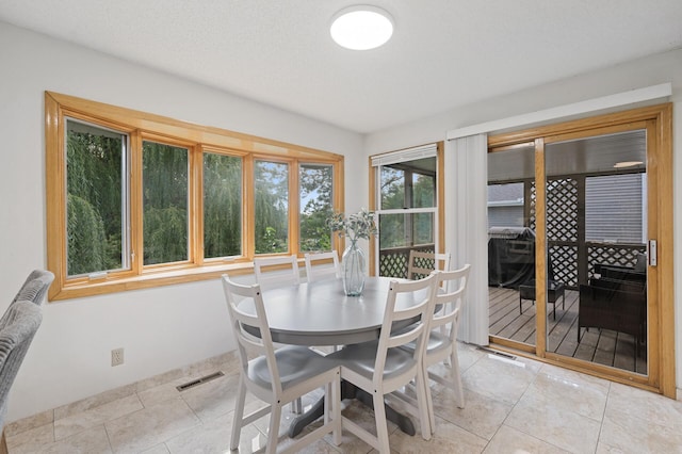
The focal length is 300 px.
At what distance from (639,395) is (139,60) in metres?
4.44

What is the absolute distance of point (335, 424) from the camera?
1.69 meters

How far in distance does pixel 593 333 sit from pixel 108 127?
4438 mm

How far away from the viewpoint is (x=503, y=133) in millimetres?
2963

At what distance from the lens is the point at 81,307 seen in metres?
2.10

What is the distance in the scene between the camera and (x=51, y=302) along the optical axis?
198 centimetres

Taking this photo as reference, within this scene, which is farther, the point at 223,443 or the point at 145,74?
the point at 145,74

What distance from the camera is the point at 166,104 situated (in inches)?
97.3

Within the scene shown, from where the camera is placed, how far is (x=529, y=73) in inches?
98.0

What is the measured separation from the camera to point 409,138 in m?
3.70

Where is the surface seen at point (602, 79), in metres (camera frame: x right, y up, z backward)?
(2.10, 1.18, -2.44)

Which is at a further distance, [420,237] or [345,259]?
[420,237]

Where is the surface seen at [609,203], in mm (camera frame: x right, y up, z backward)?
(2231, 200, -2529)

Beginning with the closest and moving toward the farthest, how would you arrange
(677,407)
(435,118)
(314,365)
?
(314,365) < (677,407) < (435,118)

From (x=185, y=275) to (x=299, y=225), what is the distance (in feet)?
4.89

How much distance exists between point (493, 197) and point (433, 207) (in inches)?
26.7

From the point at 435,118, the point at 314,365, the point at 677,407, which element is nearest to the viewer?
the point at 314,365

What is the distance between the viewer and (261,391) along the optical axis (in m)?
1.55

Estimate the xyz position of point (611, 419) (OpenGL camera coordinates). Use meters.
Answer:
(1.75, -1.25, -1.97)

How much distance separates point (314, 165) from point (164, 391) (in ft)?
9.15

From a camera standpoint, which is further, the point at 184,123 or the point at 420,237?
the point at 420,237

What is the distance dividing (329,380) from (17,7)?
8.92 ft

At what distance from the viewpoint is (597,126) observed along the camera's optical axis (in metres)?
2.50
